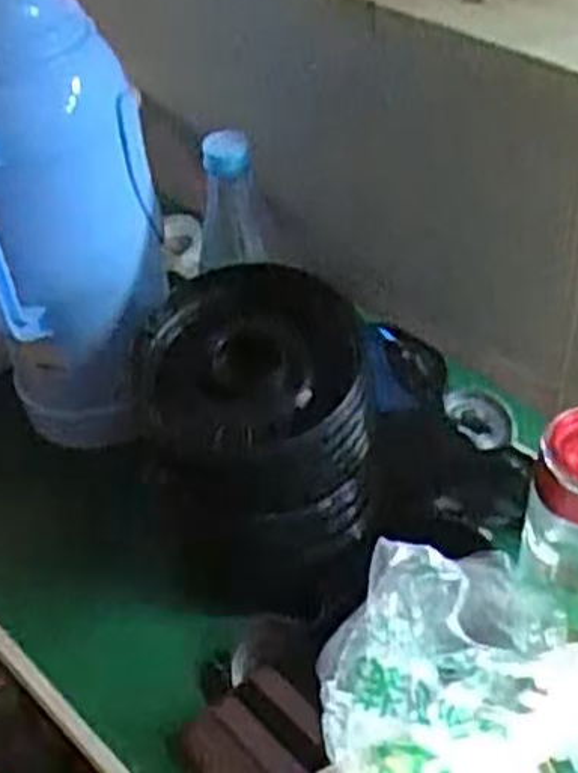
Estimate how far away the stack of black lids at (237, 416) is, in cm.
66.3
